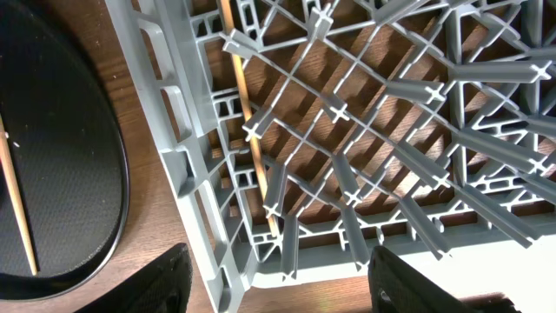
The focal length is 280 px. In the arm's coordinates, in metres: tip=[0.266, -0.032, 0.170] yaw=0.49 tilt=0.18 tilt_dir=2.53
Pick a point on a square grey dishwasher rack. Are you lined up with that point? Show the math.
Square grey dishwasher rack: at (402, 122)
Going straight down, the gripper lands at: (291, 142)
Gap right in the picture ≈ 0.099 m
Gap up in the picture ≈ 0.021 m
Picture right, in the arm's axes = (cos(yaw), sin(yaw)) = (cos(0.49), sin(0.49)) = (0.882, 0.471)
Picture up, in the arm's axes = (-sin(yaw), cos(yaw)) = (-0.471, 0.882)
Move = gap right × picture right + gap up × picture up = 0.099 × (0.882, 0.471) + 0.021 × (-0.471, 0.882) = (0.077, 0.065) m
Goal = tip + move = (0.266, -0.032) + (0.077, 0.065) = (0.343, 0.033) m
Distance to move = √(0.077² + 0.065²) = 0.101 m
Lined up (within 0.02 m)? 0.101 ≥ 0.02, so no
